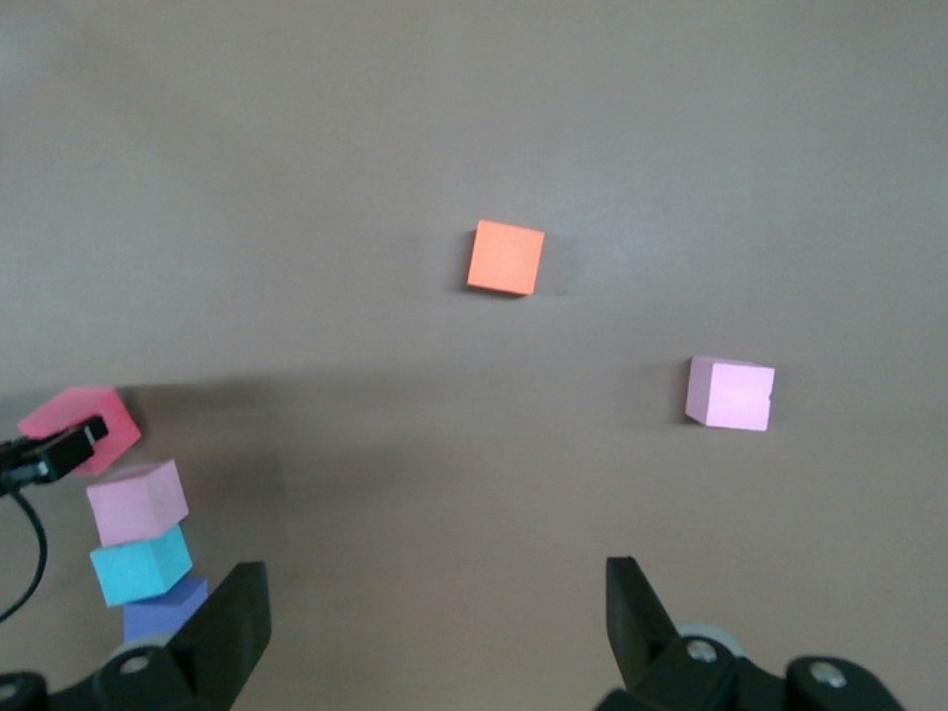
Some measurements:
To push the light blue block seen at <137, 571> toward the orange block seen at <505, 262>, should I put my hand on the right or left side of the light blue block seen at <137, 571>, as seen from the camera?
left
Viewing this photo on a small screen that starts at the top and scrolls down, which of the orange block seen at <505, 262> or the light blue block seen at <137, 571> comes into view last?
the light blue block
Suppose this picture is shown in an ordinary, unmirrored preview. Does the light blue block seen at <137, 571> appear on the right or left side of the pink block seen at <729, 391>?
left
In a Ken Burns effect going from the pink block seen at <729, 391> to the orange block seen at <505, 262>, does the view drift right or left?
left
